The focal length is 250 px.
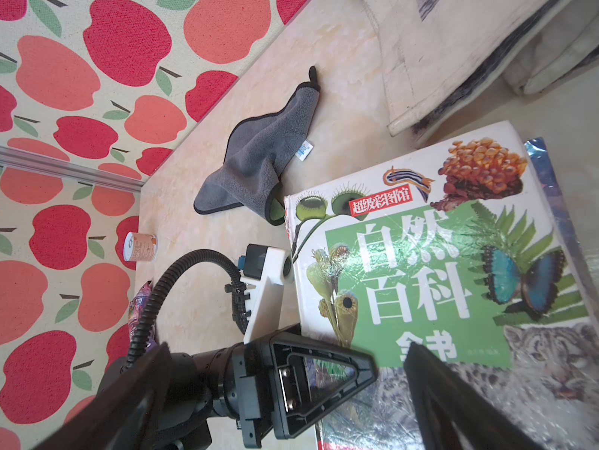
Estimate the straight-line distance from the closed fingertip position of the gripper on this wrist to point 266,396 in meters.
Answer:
0.113

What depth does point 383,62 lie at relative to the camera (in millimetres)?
281

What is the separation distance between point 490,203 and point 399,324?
0.097 m

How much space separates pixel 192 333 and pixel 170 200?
34.9 centimetres

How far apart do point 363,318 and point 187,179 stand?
1.890 ft

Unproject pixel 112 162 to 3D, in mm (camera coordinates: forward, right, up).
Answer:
(755, -592, 185)

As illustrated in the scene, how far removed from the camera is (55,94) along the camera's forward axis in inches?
20.57

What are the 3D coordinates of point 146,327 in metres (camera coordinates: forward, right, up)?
(0.188, -0.119, -0.073)

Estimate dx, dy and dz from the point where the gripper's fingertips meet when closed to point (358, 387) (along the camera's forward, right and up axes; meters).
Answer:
(0.085, 0.046, -0.057)

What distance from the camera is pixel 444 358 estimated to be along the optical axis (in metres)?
0.172

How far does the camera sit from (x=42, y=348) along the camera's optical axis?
0.614 meters

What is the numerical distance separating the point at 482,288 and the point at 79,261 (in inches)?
37.46

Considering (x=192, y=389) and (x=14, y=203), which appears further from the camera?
(x=14, y=203)

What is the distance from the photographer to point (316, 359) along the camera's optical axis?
0.623ft

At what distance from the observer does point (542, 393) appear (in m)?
0.151

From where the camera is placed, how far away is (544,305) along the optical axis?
0.156 meters

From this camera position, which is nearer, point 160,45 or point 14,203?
point 160,45

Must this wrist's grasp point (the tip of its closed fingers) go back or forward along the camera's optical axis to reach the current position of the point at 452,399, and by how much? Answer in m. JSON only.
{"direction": "back", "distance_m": 0.022}

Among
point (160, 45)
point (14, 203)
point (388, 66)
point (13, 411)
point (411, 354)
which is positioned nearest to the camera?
point (411, 354)

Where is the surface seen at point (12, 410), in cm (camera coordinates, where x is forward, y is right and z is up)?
(55.3, -67.1, -40.4)

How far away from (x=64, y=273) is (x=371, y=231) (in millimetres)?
885

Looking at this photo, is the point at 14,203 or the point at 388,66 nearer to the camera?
the point at 388,66

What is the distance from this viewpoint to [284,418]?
0.599 feet

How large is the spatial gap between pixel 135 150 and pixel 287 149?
0.598 meters

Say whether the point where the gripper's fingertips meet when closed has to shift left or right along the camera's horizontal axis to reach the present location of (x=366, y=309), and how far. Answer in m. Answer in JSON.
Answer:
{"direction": "right", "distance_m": 0.056}

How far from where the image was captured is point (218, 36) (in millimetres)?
488

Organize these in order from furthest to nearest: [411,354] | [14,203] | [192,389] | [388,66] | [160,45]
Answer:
[14,203] > [160,45] > [388,66] > [192,389] > [411,354]
